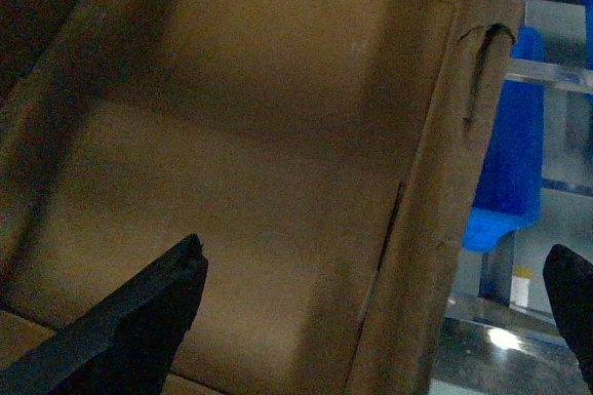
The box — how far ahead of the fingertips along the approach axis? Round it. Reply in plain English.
I'd say 21 centimetres.

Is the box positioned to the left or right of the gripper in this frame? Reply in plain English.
I'm going with left.

